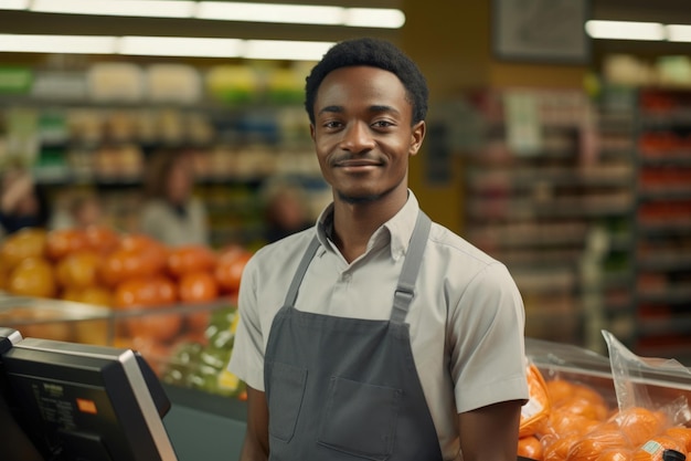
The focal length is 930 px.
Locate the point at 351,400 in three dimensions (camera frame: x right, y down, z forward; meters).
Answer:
(0.01, 0.31, 1.69)

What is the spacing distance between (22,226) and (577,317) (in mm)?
5299

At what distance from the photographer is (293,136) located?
9867mm

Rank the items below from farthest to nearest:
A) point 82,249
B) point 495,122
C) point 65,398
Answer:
point 495,122
point 82,249
point 65,398

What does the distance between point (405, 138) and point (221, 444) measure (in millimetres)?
1271

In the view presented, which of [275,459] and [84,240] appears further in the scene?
[84,240]

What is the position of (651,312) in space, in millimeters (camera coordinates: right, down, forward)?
(3275, 873, 9961)

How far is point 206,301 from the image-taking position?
3.71 meters

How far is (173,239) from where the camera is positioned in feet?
21.5

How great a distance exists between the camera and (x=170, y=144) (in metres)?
9.30

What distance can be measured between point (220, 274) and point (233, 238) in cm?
587

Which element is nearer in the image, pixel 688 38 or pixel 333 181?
pixel 333 181

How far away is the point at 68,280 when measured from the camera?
12.5ft

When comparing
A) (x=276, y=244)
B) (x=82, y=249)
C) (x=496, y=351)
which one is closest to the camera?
(x=496, y=351)

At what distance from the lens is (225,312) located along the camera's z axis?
344 centimetres

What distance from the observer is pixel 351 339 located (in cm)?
171

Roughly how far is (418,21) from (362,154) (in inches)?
300

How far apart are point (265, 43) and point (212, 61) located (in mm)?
1432

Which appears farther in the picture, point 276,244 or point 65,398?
point 276,244

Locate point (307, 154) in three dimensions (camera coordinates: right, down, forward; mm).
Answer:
(-408, -816, 9984)

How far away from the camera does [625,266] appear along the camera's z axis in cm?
967

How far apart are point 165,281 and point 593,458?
7.58 ft

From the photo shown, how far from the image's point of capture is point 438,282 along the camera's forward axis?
1.68 metres
